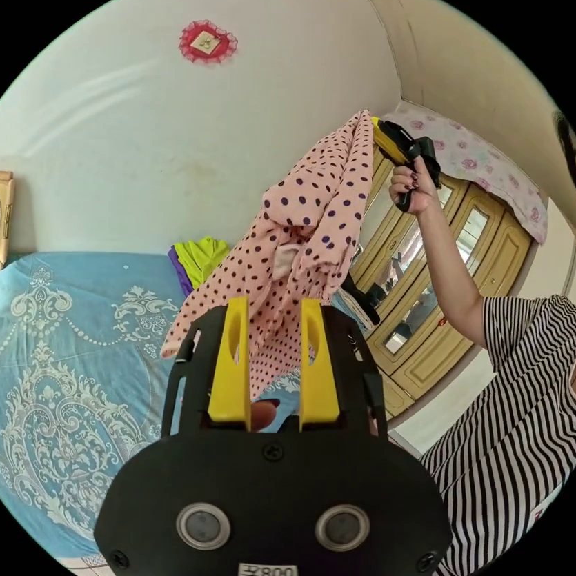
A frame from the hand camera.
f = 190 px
Relative to point (x=184, y=149), point (x=237, y=189) is further back by 0.42m.
The 3D distance between point (x=419, y=383) and point (x=405, y=376) comes to 0.18m.
The camera sees point (x=405, y=376) at a depth of 1.52m.
